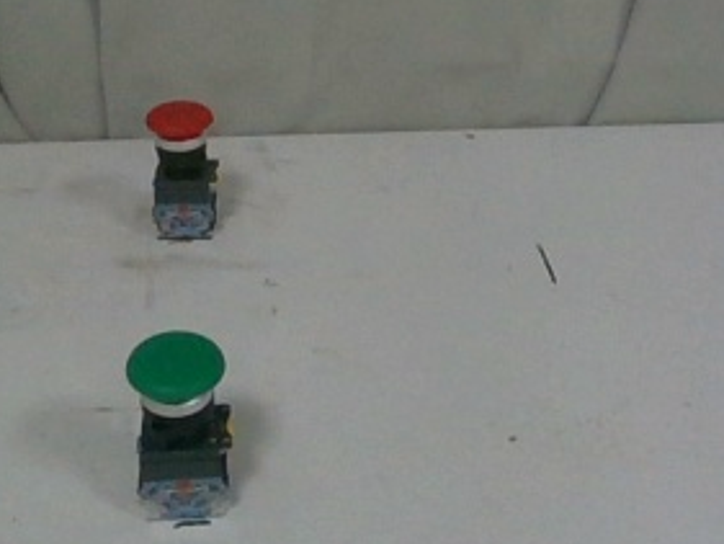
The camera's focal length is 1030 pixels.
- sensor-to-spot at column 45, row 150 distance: 69 cm.
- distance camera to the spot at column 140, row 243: 60 cm.
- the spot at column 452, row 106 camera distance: 71 cm.
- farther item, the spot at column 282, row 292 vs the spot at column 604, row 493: The spot at column 282, row 292.
